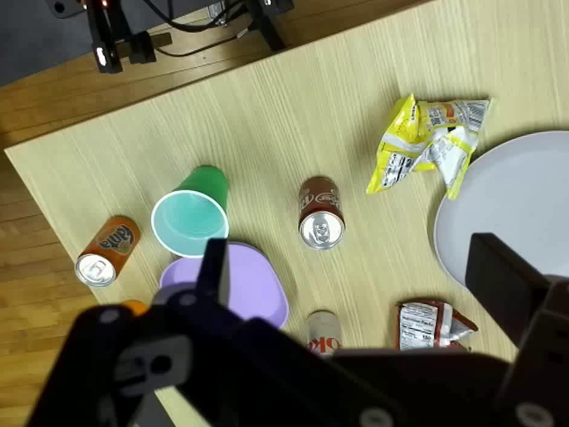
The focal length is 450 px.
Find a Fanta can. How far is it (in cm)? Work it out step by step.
Pixel: (109, 251)
Opposite edges: (85, 283), (133, 219)
Apparent size = sqrt((133 - 85)^2 + (283 - 219)^2) = 80 px
True size ≈ 11.4 cm
Distance = focal length * true size / apparent size = 450 * 11.4 / 80 = 64.1 cm
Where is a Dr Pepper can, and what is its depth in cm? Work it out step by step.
Pixel: (319, 201)
Opposite edges: (300, 212), (341, 212)
Apparent size = 341 - 300 = 41 px
True size ≈ 5.1 cm
Distance = focal length * true size / apparent size = 450 * 5.1 / 41 = 56.0 cm
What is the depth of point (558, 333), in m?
0.095
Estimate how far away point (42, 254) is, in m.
1.622
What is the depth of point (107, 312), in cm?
10.8
